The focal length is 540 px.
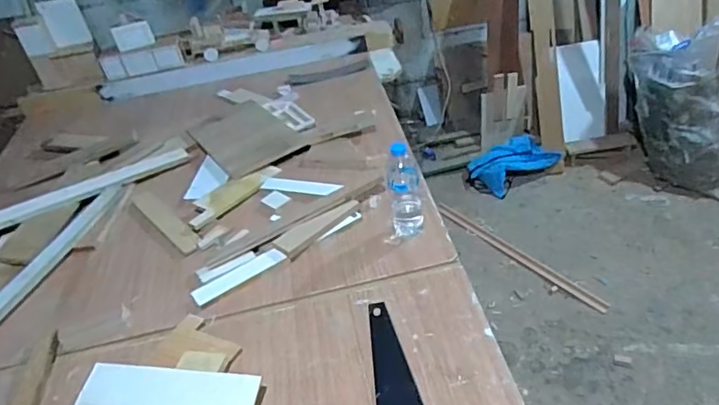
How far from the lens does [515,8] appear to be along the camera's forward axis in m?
2.555

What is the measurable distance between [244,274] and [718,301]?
166.0 centimetres

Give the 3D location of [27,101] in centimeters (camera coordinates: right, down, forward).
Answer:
(-110.6, -33.3, 193.8)

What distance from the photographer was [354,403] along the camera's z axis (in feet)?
2.804

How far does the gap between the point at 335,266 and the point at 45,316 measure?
60.4 cm

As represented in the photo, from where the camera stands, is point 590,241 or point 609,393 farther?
point 590,241

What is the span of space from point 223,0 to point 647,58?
6.002ft

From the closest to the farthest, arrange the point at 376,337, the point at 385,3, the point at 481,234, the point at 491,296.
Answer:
the point at 376,337, the point at 491,296, the point at 481,234, the point at 385,3

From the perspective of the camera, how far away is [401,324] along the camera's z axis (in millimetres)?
976

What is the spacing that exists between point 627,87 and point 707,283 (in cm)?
110.3

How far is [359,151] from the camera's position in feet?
4.685

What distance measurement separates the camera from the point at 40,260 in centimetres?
127.2

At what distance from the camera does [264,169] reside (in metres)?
1.436

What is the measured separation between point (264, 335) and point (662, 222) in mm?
1855

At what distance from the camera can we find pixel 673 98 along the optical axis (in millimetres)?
2139

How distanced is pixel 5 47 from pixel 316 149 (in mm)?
1741

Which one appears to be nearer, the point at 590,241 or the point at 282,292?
the point at 282,292

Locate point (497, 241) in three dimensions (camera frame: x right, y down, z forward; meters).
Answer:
(0.586, 0.167, 2.211)

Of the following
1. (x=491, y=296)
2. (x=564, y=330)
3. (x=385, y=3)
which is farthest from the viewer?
(x=385, y=3)

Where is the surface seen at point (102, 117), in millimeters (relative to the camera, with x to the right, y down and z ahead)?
(-884, -290, 1976)

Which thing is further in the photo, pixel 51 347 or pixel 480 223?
pixel 480 223

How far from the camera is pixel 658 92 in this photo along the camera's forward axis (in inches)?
85.23

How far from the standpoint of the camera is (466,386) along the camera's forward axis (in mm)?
845
